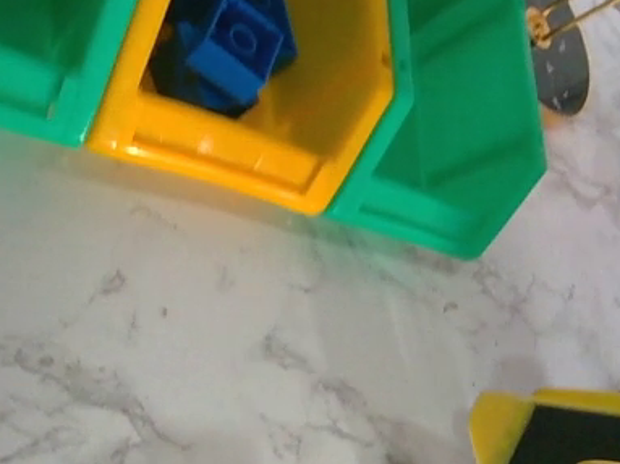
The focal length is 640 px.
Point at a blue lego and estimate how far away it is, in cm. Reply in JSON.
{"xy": [233, 49], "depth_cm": 26.6}
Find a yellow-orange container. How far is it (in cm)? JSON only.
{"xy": [288, 154], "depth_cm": 28.4}
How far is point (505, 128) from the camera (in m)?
0.36
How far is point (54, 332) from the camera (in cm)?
25.4
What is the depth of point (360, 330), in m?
0.35
